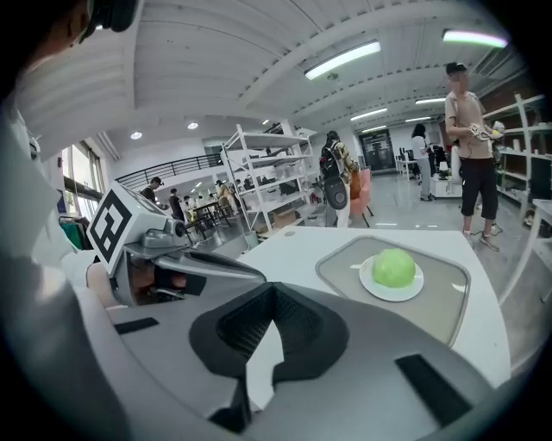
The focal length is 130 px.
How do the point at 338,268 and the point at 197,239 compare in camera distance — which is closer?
the point at 338,268

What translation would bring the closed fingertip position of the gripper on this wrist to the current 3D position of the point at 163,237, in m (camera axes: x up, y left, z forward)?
(0.028, 0.128, 0.021)

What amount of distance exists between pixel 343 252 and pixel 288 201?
198.1 cm

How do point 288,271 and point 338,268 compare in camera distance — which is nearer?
point 338,268

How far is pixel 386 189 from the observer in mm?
3135

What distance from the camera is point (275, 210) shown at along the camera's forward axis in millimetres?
2396

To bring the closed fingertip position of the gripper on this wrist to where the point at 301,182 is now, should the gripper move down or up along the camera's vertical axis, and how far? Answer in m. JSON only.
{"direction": "up", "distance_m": 0.985}

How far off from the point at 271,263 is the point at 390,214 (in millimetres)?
2586

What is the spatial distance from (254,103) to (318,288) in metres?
3.531

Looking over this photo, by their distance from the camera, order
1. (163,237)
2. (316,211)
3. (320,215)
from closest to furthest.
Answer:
(163,237), (320,215), (316,211)

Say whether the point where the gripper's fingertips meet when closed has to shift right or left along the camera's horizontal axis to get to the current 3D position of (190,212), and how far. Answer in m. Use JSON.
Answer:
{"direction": "left", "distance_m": 1.919}

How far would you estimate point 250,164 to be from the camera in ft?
5.901

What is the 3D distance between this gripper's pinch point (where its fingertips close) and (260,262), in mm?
402

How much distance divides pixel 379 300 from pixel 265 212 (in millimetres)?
1839

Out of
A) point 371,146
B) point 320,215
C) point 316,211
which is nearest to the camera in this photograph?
point 320,215

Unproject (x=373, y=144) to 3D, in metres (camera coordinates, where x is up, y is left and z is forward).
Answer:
(3.281, -4.438, 4.583)

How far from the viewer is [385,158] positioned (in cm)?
448.6

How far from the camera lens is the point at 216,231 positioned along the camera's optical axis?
3.204 m

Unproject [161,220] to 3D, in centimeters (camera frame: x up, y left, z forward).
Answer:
(-0.5, 14.9, 13.9)

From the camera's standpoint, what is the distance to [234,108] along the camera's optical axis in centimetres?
215.5

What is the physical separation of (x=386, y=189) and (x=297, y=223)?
321.4cm

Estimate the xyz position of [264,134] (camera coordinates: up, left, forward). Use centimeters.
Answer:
(138.5, 18.6, 197.5)

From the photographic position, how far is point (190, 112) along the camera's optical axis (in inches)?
66.92

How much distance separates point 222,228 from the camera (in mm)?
3288

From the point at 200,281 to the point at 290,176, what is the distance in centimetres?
274.9

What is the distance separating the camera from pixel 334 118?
3962mm

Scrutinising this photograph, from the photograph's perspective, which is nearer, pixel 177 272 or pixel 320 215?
pixel 177 272
